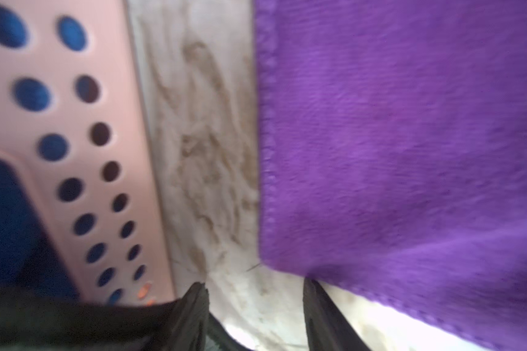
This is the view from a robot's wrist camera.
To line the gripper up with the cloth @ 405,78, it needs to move 0.04 m right.
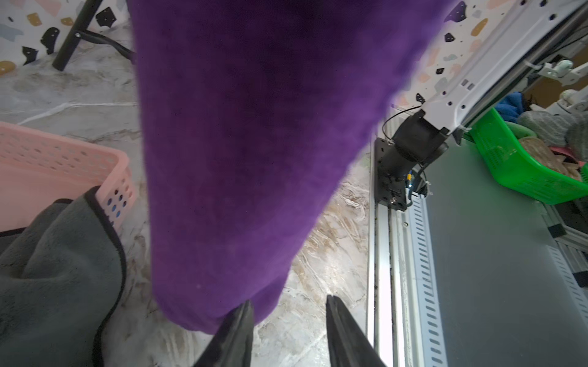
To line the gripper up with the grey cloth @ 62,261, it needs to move 0.19 m left.
